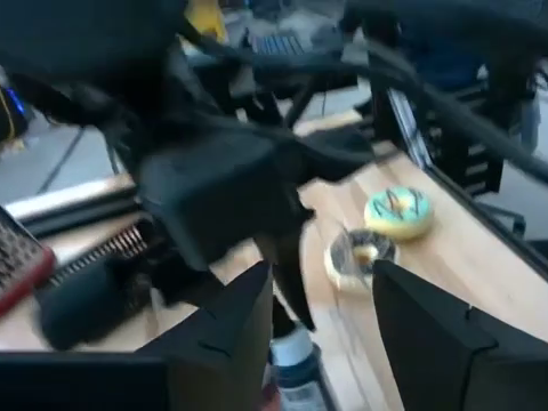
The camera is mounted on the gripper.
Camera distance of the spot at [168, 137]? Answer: It's 0.174 metres away.
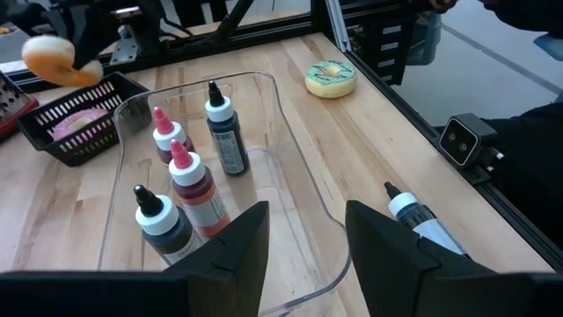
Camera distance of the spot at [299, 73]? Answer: It's 0.515 metres away.
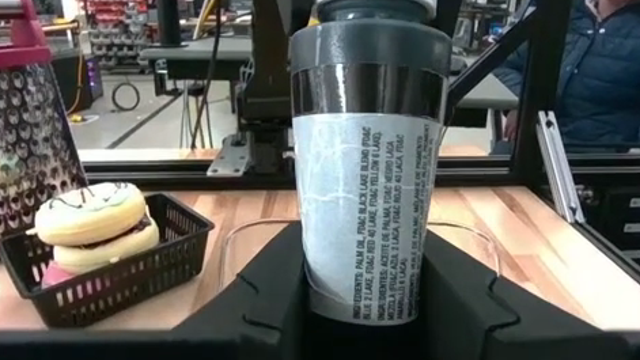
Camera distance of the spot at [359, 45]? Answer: It's 0.077 metres away.
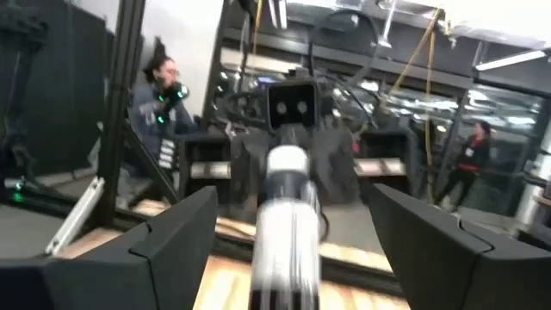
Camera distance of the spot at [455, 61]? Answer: It's 3.667 metres away.
